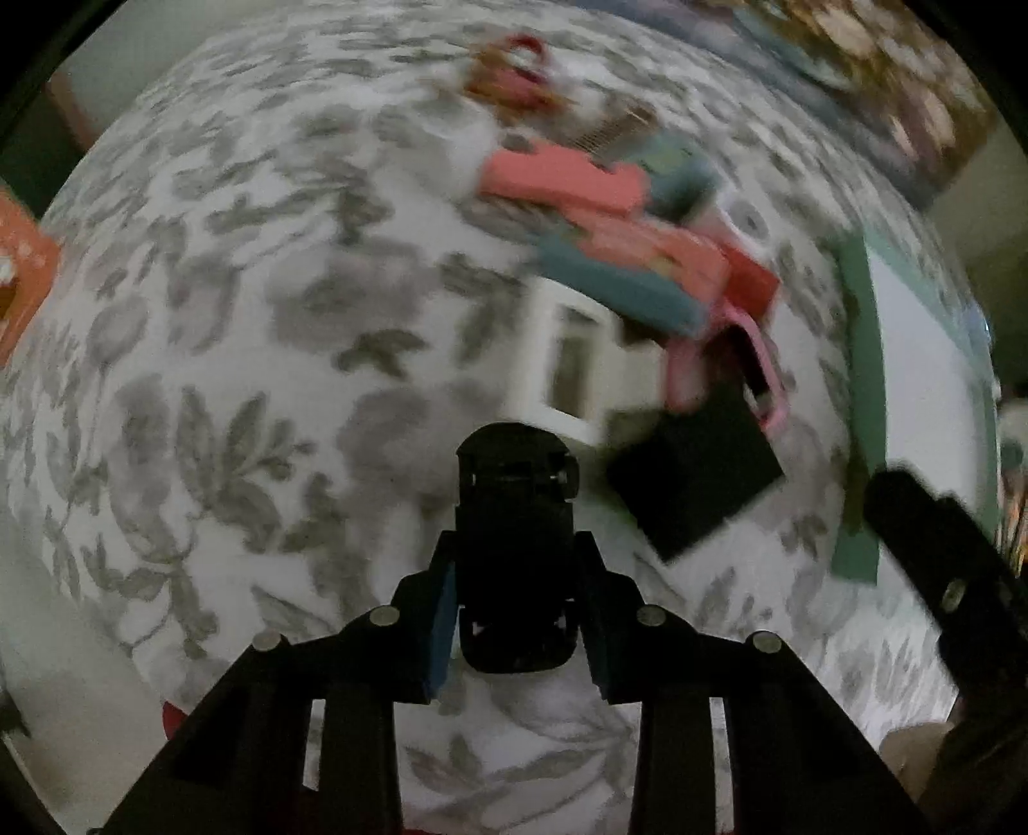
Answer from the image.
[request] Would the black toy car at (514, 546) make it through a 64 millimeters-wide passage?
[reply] Yep.
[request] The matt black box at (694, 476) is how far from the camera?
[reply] 105 millimeters.
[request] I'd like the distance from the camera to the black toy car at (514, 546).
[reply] 103 millimeters.
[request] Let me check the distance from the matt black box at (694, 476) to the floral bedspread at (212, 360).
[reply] 171 millimeters.
